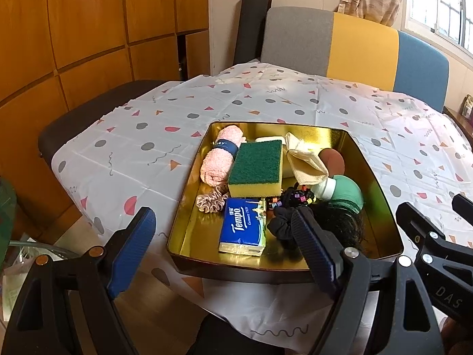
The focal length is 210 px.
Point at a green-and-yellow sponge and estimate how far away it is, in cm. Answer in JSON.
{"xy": [256, 169], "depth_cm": 27.9}
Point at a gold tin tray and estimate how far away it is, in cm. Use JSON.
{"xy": [380, 193], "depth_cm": 23.1}
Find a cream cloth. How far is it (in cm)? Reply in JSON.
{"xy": [304, 160], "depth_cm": 27.6}
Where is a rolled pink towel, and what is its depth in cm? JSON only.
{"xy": [221, 155], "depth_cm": 32.9}
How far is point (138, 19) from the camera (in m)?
0.823
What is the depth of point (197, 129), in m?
0.475
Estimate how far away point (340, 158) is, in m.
0.310
